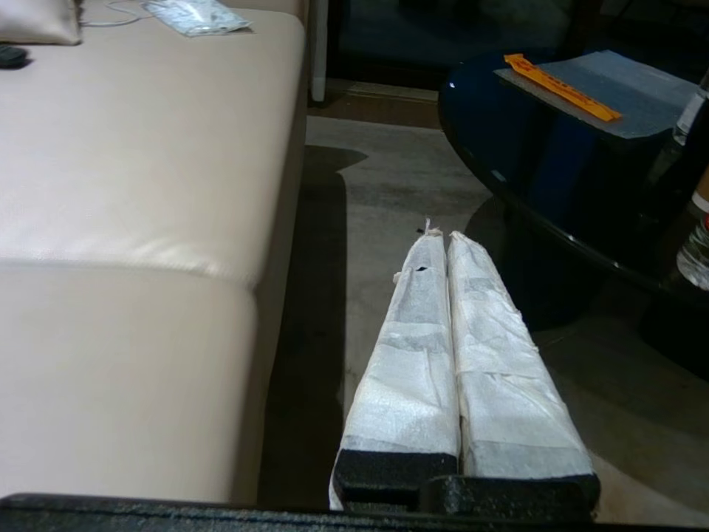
> How far back from the lens is the point at 349,253? Roughly is fine.
1148 mm.
> Estimate how far from the lens the point at 241,411 is. Roughly is fine.
372 mm.
> Tell me the distance from the viewpoint to the point at 219,123. Roughly is fine.
655 mm.
> What is the depth value of the point at 371,253? Roughly is fine.
1150 mm.
> Is it the case that the point at 512,25 is closer to the camera than the point at 53,305? Write 1 for yes and 0 for no.
0
> How far does the camera sit from the point at 592,121? Roughly is fine.
798 mm.
> What's the straight distance from the point at 349,253 over to the point at 53,305? Roughly is fine.
774 mm.
